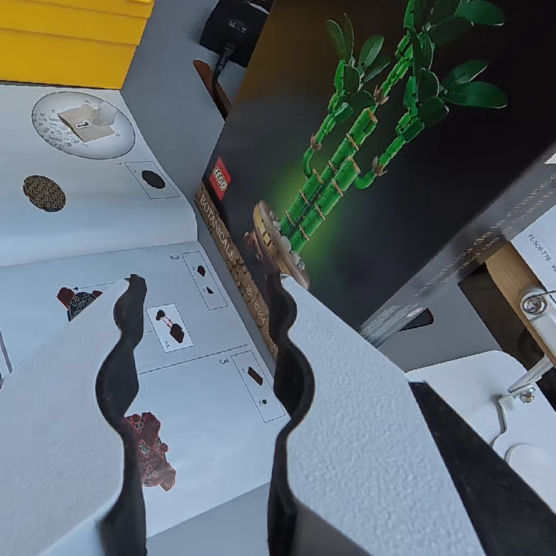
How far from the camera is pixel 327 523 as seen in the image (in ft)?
0.221

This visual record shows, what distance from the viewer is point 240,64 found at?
62.9cm

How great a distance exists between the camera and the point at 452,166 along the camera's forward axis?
0.245m

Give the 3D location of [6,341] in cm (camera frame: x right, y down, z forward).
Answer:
(-16.9, 4.0, 29.0)

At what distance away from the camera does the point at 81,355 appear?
0.095 m

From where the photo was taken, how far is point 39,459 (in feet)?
0.236

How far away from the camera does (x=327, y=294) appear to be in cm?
32.2

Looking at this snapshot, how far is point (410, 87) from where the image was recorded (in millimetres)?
258

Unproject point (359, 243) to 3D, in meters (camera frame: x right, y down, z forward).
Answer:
(0.043, -0.017, 0.295)

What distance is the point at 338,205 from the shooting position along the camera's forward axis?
0.995 feet

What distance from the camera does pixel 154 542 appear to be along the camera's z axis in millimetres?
262
